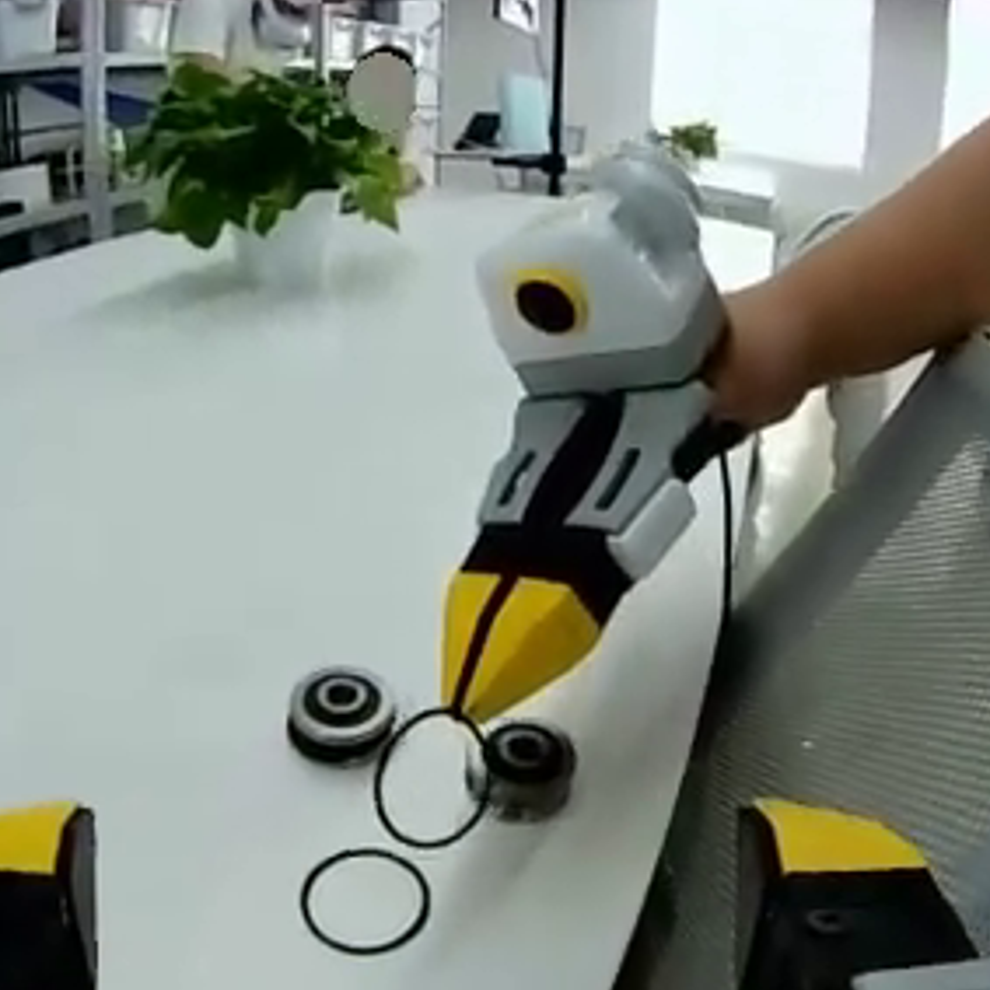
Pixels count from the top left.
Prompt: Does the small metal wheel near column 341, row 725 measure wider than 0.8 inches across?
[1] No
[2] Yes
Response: 2

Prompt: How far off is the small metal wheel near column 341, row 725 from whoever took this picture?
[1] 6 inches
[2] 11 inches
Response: 2

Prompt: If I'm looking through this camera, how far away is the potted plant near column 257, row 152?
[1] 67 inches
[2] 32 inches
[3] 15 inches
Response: 2

